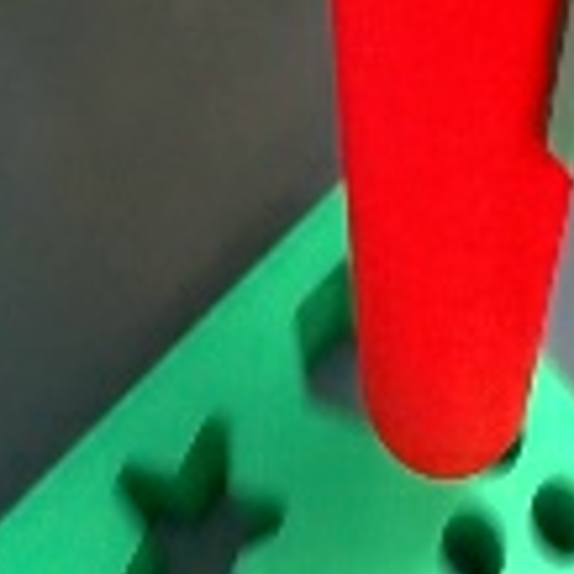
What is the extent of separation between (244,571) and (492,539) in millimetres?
84

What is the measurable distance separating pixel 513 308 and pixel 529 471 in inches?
4.87

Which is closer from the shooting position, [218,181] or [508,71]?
[508,71]

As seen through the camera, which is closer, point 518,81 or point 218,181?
point 518,81

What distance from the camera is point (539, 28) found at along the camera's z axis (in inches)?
4.91

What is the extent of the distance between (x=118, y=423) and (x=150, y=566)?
3.8 cm

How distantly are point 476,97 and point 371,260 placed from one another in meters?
0.049

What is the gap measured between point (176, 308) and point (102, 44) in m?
0.083

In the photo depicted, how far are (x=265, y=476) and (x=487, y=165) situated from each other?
0.165 m

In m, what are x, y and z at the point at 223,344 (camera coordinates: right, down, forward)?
(-0.022, 0.015, 0.307)

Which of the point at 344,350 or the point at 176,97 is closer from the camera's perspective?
the point at 176,97

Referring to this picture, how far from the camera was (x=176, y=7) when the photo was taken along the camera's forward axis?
0.327 metres

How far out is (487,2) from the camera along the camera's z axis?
0.120 m

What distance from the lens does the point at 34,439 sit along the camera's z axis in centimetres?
32.5

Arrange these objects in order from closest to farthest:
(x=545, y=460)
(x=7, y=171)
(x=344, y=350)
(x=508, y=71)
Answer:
(x=508, y=71)
(x=545, y=460)
(x=7, y=171)
(x=344, y=350)

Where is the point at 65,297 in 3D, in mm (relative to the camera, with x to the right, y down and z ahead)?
(-80, 2, 323)

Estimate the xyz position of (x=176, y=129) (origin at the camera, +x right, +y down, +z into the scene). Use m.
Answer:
(-0.043, -0.047, 0.334)

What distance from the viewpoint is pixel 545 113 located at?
13.8 centimetres

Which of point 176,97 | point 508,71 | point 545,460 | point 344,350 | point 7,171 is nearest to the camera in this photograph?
point 508,71

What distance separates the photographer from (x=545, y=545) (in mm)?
312

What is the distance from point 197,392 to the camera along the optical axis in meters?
0.301

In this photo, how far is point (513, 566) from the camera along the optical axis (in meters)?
0.273

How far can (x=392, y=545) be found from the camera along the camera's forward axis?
27.8 centimetres
